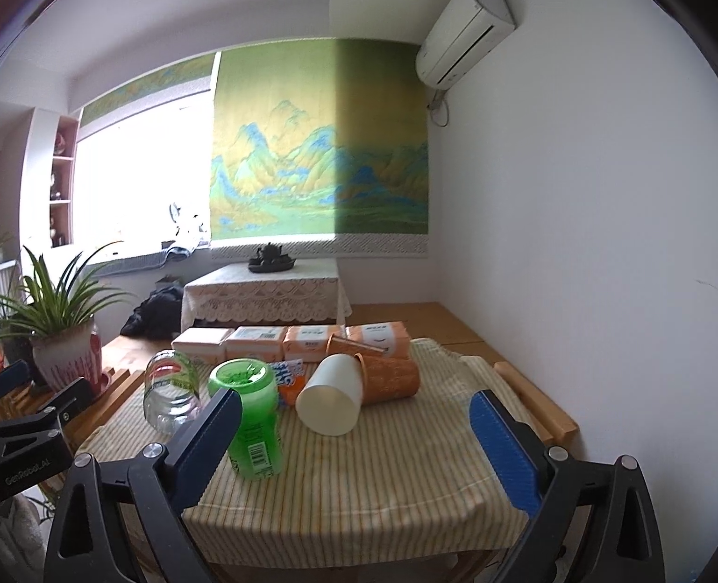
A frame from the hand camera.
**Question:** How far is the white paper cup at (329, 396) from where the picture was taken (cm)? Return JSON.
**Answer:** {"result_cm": 30.6}

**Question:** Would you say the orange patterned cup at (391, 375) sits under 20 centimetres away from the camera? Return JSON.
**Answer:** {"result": false}

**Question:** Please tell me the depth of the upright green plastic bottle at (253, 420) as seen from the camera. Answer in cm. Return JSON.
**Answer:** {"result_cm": 22.5}

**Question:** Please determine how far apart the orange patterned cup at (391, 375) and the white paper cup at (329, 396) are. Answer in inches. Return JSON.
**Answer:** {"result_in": 4.0}

